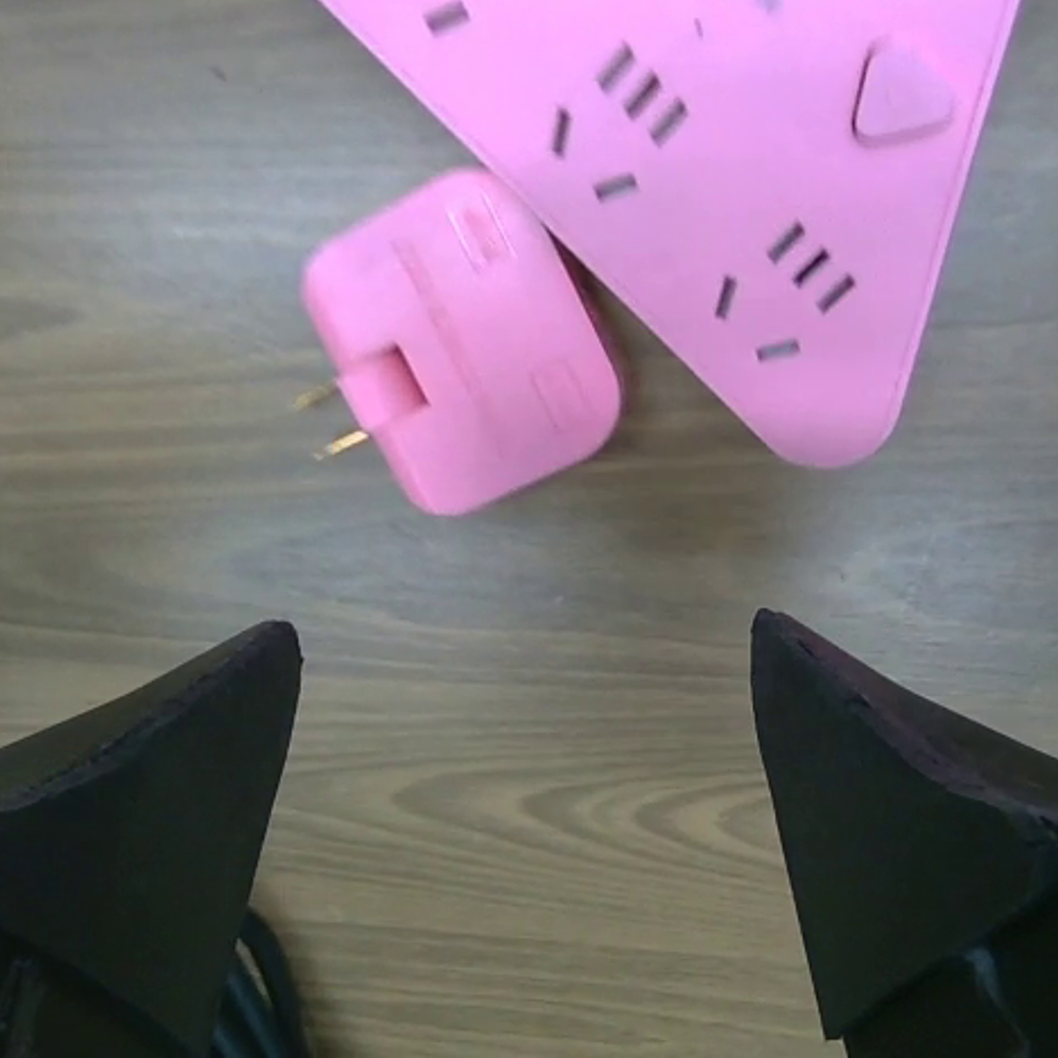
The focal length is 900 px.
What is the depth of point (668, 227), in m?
0.164
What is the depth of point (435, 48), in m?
0.161
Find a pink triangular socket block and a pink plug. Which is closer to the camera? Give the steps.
Pink triangular socket block: pixel (907, 102), depth ~ 14.6 cm
Pink plug: pixel (446, 306), depth ~ 18.7 cm
Depths: 14.6 < 18.7
Closer: pink triangular socket block
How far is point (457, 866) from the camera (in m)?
0.245
